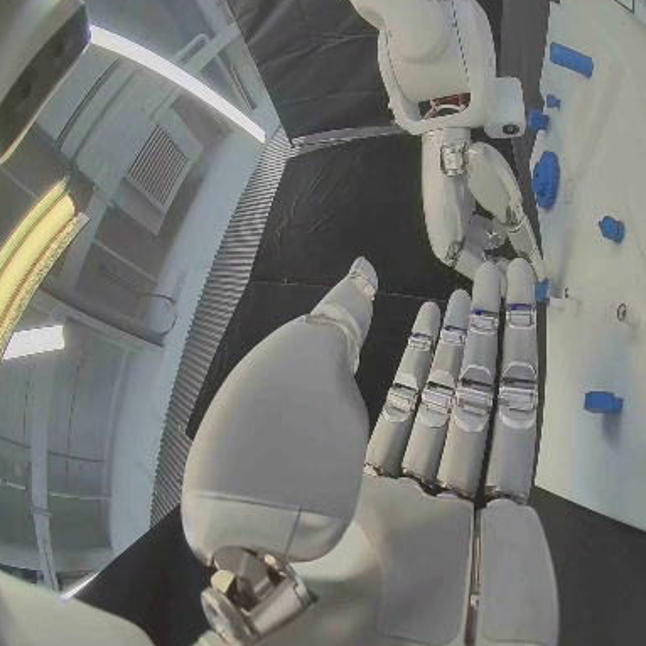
Q: Give me the range from the camera to the spot at pixel <245, 323>. [meters]
A: 1.07
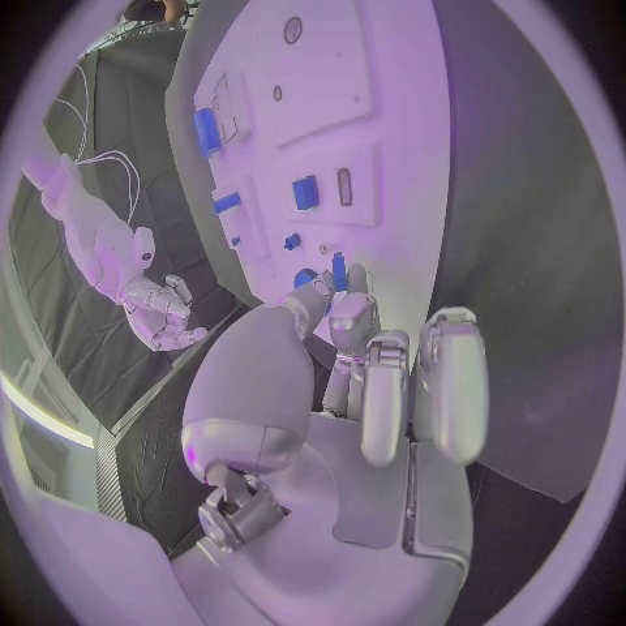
Q: Give me the range from the camera to the spot at pixel <305, 205>. [meters]
A: 0.14
